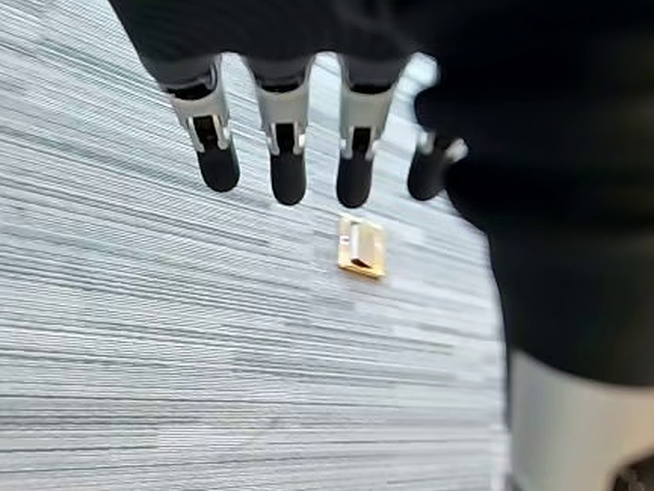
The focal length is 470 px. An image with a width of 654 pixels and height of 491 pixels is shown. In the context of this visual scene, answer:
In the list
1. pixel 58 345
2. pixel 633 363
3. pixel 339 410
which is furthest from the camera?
pixel 339 410

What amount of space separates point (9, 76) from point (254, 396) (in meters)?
0.513

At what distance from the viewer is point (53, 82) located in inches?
25.14

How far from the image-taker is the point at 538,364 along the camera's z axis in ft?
0.196

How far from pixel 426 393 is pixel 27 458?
0.632 meters

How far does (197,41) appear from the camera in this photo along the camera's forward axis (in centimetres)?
9.6

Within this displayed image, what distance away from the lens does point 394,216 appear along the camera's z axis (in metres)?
0.930

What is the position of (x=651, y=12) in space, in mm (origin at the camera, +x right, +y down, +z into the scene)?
(30, -21, 43)

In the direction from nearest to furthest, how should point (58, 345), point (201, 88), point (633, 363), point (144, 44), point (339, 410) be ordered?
1. point (633, 363)
2. point (144, 44)
3. point (201, 88)
4. point (58, 345)
5. point (339, 410)

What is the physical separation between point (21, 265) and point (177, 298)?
0.587 ft

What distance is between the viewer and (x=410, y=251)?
93.4 cm

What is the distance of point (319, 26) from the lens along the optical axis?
8.7 cm

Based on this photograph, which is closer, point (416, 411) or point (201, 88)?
point (201, 88)

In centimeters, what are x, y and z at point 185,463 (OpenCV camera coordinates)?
(-18.7, 28.9, 62.6)

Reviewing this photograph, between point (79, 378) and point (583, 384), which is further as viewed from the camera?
point (79, 378)

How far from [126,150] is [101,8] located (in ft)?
0.652

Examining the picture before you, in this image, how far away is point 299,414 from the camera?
73.1cm

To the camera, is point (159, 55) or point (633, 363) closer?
point (633, 363)

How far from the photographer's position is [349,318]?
821 mm

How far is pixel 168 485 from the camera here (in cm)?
60.9

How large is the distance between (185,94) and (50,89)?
59.8 centimetres

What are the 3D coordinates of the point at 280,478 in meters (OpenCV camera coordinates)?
(-0.069, 0.348, 0.693)

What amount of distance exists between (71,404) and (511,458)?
616 mm
